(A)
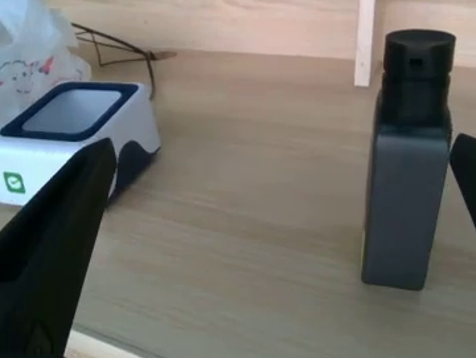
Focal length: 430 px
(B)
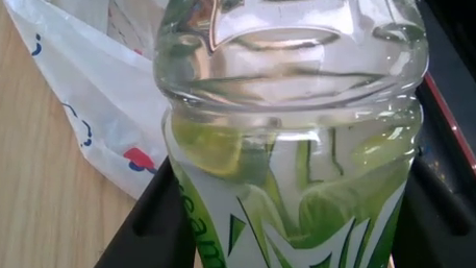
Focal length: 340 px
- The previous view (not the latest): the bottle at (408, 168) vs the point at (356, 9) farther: the point at (356, 9)
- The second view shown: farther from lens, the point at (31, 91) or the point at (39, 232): the point at (31, 91)
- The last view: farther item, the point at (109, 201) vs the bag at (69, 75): the point at (109, 201)
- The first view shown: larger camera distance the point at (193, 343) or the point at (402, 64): the point at (193, 343)
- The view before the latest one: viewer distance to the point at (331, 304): 247 mm
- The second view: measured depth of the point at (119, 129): 204 mm
